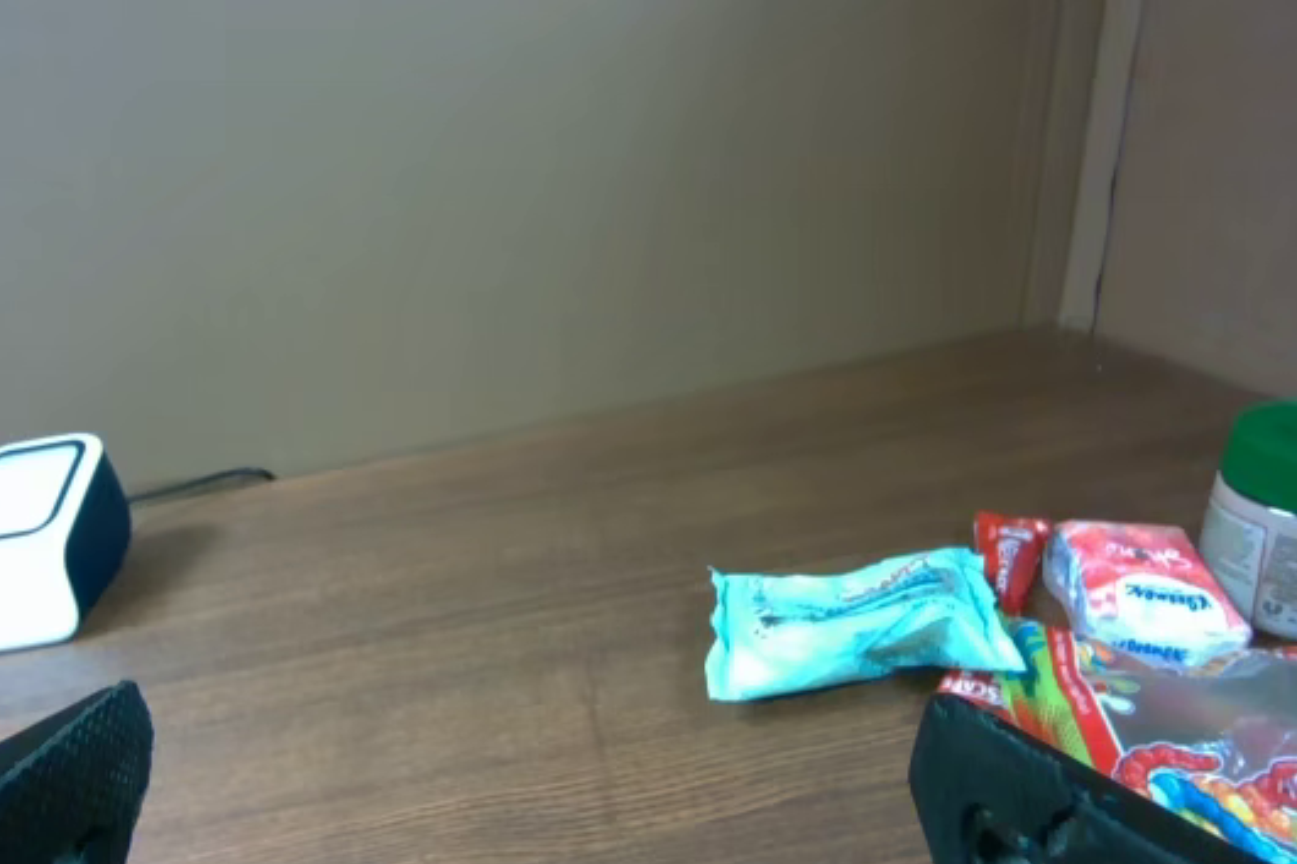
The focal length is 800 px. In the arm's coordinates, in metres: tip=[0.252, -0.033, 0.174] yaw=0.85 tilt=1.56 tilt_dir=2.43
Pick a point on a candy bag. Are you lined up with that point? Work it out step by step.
Candy bag: pixel (1129, 578)
Going straight down, the gripper lands: below the picture
Gap right in the picture ≈ 0.229 m
Gap up in the picture ≈ 0.206 m
Picture right, in the arm's axes = (cos(yaw), sin(yaw)) = (cos(0.85), sin(0.85)) = (0.660, 0.751)
Picture up, in the arm's axes = (-sin(yaw), cos(yaw)) = (-0.751, 0.660)
Move = gap right · picture right + gap up · picture up = 0.229 · (0.660, 0.751) + 0.206 · (-0.751, 0.660) = (-0.004, 0.308) m
Target = tip + move = (0.252, -0.033) + (-0.004, 0.308) = (0.248, 0.275) m
Length of the move = √((-0.004)² + 0.308²) = 0.308 m
Lined up (within 0.02 m)? 0.308 ≥ 0.02, so no
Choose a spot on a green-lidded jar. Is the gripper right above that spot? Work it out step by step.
Green-lidded jar: pixel (1259, 542)
Going straight down, the gripper lands: below the picture
Gap right in the picture ≈ 0.277 m
Gap up in the picture ≈ 0.206 m
Picture right, in the arm's axes = (cos(yaw), sin(yaw)) = (cos(0.85), sin(0.85)) = (0.660, 0.751)
Picture up, in the arm's axes = (-sin(yaw), cos(yaw)) = (-0.751, 0.660)
Move = gap right · picture right + gap up · picture up = 0.277 · (0.660, 0.751) + 0.206 · (-0.751, 0.660) = (0.028, 0.344) m
Target = tip + move = (0.252, -0.033) + (0.028, 0.344) = (0.280, 0.311) m
Length of the move = √(0.028² + 0.344²) = 0.345 m
Lined up (within 0.02 m)? 0.345 ≥ 0.02, so no
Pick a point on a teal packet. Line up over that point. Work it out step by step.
Teal packet: pixel (818, 632)
Going straight down, the gripper lands: below the picture
Gap right in the picture ≈ 0.096 m
Gap up in the picture ≈ 0.196 m
Picture right, in the arm's axes = (cos(yaw), sin(yaw)) = (cos(0.85), sin(0.85)) = (0.660, 0.751)
Picture up, in the arm's axes = (-sin(yaw), cos(yaw)) = (-0.751, 0.660)
Move = gap right · picture right + gap up · picture up = 0.096 · (0.660, 0.751) + 0.196 · (-0.751, 0.660) = (-0.084, 0.201) m
Target = tip + move = (0.252, -0.033) + (-0.084, 0.201) = (0.168, 0.168) m
Length of the move = √((-0.084)² + 0.201²) = 0.218 m
Already lined up (within 0.02 m)? 0.218 ≥ 0.02, so no
